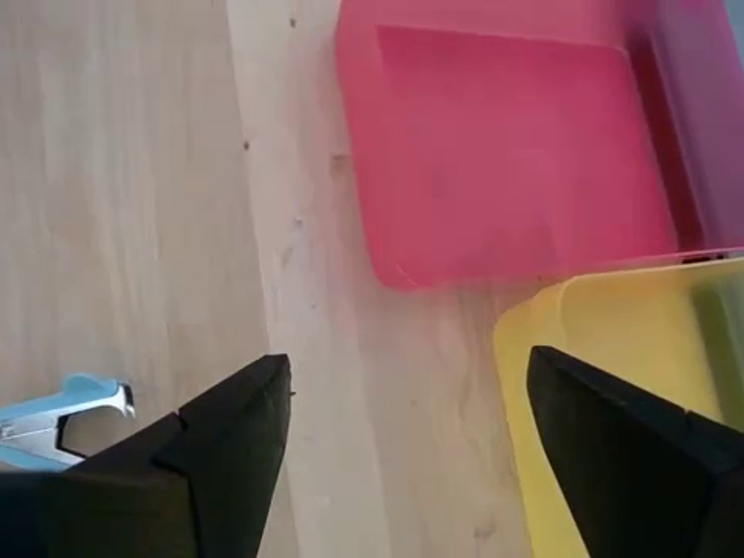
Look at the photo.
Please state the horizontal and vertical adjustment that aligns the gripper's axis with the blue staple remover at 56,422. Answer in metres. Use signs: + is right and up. [-0.133, -0.068]
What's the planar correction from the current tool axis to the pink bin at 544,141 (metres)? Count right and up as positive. [0.114, 0.026]
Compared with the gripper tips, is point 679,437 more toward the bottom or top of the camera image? Bottom.
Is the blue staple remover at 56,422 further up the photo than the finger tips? No.
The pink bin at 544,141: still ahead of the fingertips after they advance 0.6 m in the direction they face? No.
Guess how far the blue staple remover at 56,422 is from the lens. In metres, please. 0.202
